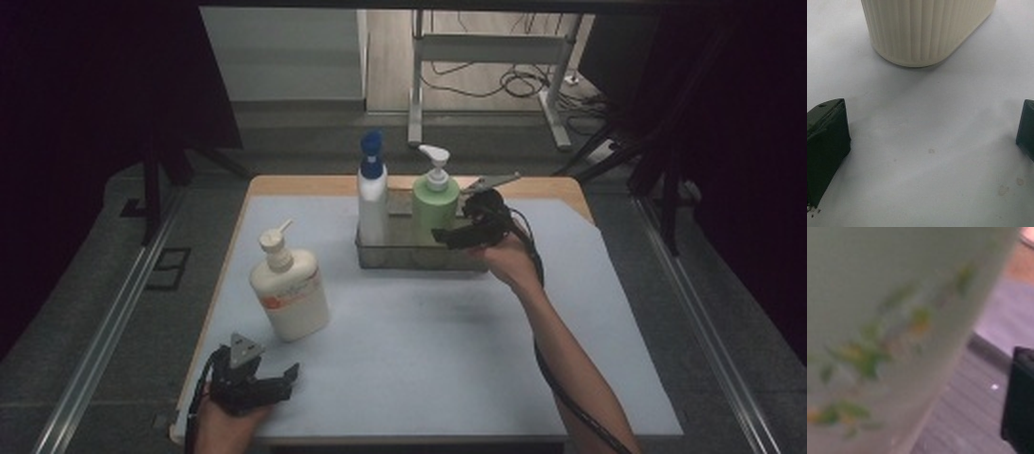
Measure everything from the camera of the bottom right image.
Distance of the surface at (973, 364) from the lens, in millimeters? 257 mm
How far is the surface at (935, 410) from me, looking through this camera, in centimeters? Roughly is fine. 24 cm
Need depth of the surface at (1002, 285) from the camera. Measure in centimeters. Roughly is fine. 23 cm
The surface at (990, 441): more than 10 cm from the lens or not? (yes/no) Yes
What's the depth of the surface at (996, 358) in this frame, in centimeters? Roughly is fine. 26 cm
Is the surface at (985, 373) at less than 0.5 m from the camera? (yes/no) Yes
